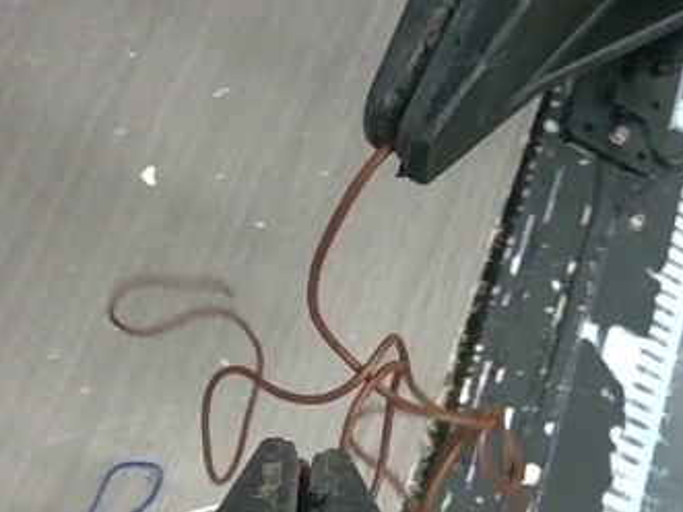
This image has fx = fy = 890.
- farther from lens, pixel (521, 120) or pixel (15, 236): Pixel (521, 120)
- depth of pixel (318, 110): 0.515m
- camera range to pixel (345, 339): 0.481m
- pixel (81, 304) depth estimate: 0.436m
